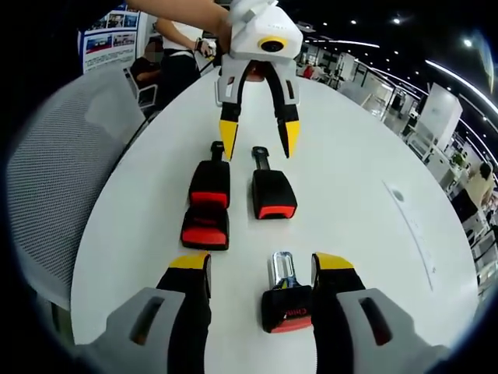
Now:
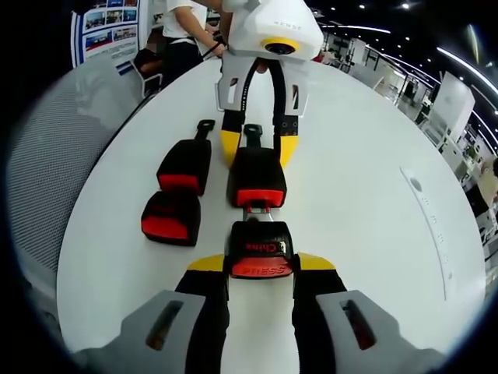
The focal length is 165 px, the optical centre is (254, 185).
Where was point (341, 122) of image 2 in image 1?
[333, 143]
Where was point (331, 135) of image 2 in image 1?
[325, 156]
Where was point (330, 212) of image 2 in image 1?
[327, 220]
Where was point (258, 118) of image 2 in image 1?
[264, 142]
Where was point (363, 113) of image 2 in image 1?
[352, 132]
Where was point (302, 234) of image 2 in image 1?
[308, 237]
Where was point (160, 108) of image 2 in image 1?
[169, 125]
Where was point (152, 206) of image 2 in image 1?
[192, 218]
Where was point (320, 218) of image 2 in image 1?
[321, 225]
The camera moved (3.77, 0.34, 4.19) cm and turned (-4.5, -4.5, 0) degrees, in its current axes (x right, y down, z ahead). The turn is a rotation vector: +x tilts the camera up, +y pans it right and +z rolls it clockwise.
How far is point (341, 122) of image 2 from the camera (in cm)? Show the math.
Same point in image 1: (333, 143)
Lens distortion: too large to triangulate
Depth: about 32.4 cm
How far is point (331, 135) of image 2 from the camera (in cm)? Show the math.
Same point in image 1: (325, 156)
Lens distortion: too large to triangulate
Depth: about 27.7 cm
